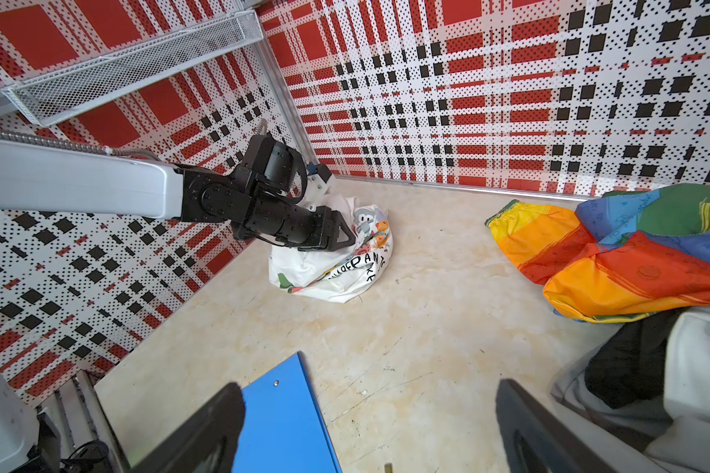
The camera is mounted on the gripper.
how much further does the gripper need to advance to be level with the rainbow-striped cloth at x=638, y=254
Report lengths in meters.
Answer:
0.144 m
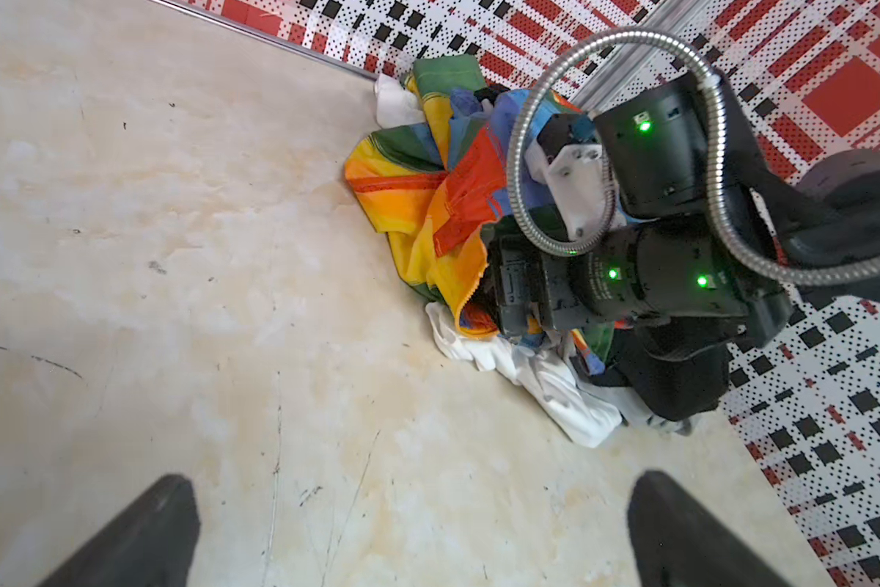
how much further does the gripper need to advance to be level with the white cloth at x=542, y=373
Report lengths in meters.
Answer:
0.256 m
